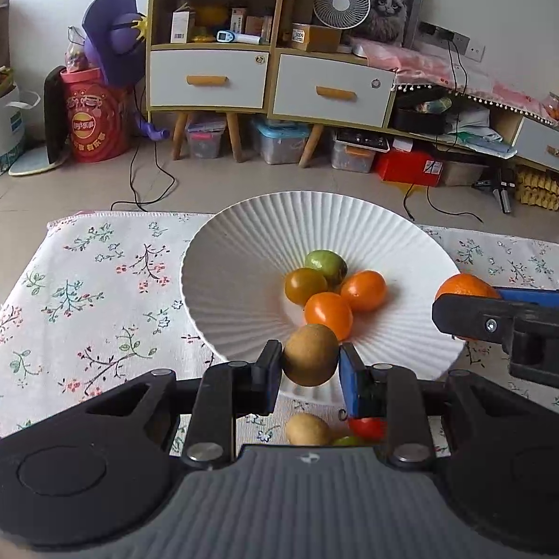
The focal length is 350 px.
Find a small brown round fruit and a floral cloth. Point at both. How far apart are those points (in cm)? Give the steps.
Small brown round fruit: pixel (310, 355), depth ≈ 13.7 cm
Floral cloth: pixel (84, 304), depth ≈ 23.1 cm
Offset in the image plane ≈ 17.5 cm
Depth offset = 23.1 - 13.7 = 9.4 cm
Distance = sqrt(offset in the image plane^2 + depth offset^2) = sqrt(17.5^2 + 9.4^2) = 19.9 cm
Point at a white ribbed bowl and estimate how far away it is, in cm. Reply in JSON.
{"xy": [235, 266], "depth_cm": 25.3}
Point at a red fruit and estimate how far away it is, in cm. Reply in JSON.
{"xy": [367, 427], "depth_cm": 17.8}
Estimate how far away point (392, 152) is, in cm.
110.6
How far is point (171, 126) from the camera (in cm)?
102.7
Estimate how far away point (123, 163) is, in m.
1.012
